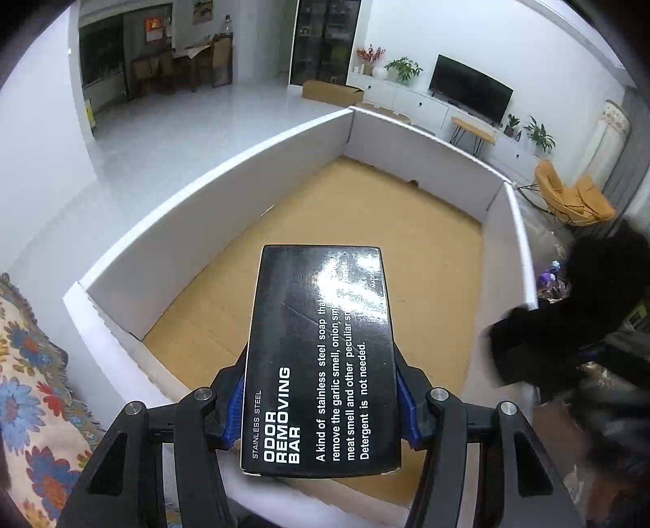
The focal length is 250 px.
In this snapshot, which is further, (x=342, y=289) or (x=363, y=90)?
(x=363, y=90)

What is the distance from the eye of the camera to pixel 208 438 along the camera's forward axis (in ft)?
0.197

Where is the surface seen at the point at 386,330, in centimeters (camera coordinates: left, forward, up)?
(-3.0, 10.4, -2.1)

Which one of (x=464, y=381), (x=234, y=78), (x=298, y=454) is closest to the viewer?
(x=298, y=454)

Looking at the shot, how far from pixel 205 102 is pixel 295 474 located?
3109mm

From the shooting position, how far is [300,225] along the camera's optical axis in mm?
300

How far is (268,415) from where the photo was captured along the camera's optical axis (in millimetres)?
80

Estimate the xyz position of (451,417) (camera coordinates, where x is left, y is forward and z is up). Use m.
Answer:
(-0.042, 0.063, -0.043)

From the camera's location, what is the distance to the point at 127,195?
1.086 metres

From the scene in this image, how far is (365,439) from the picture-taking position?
0.076m

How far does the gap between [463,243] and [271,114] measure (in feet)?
7.263

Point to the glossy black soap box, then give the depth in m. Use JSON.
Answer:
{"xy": [321, 358], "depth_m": 0.094}

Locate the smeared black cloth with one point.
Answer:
(577, 309)

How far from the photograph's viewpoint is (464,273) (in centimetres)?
29.1

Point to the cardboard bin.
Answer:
[228, 175]

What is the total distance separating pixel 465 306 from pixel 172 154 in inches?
72.73

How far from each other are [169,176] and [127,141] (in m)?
1.113

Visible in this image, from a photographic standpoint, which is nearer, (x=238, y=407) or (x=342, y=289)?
(x=238, y=407)

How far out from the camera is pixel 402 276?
0.899 ft

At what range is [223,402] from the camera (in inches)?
2.98
